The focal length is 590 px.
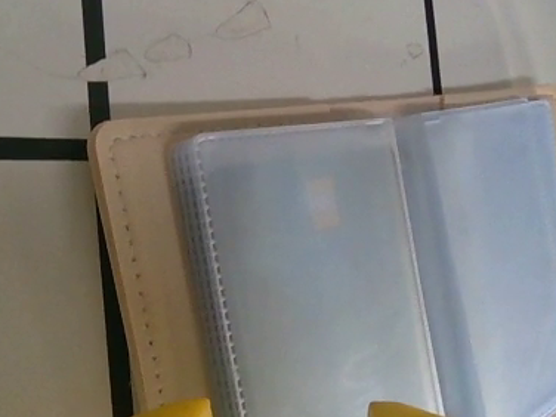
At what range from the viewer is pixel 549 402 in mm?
176

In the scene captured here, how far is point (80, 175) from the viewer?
106 millimetres

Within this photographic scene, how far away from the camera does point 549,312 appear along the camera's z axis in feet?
0.59

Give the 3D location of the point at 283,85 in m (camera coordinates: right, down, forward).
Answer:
(0.001, -0.028, 0.135)

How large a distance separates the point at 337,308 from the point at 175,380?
3.8cm

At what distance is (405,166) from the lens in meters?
0.14

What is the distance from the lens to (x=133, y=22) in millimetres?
115

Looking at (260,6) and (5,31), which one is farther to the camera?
(260,6)

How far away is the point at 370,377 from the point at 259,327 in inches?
1.27

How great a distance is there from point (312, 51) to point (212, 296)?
6.7 centimetres

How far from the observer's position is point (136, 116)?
113 mm

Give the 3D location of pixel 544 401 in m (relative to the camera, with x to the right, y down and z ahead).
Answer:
(0.080, 0.058, 0.174)

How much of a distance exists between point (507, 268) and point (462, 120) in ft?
0.15

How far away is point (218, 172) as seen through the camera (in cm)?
11.0

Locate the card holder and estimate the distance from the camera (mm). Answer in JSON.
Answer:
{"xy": [327, 302], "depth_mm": 123}

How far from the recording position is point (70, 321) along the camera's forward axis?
0.335 feet

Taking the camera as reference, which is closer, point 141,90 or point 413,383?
point 141,90

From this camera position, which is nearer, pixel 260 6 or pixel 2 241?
pixel 2 241
